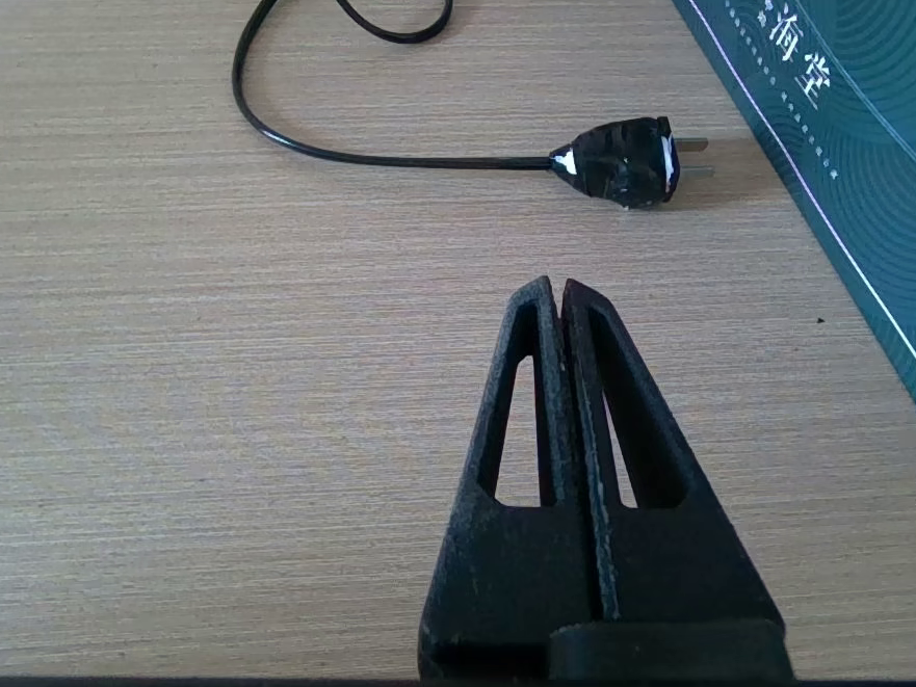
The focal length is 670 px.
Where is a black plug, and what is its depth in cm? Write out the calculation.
Position in the image: (617, 162)
Edge pixels: (623, 120), (637, 207)
Span in pixels = √((637 - 623)² + (207 - 120)²) = 88 px
Real span ≈ 3.3 cm
Distance = focal length · real span / span in pixels = 670 · 3.3 / 88 = 25.1 cm
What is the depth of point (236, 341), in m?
0.236
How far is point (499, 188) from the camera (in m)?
0.269
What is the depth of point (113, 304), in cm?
23.9
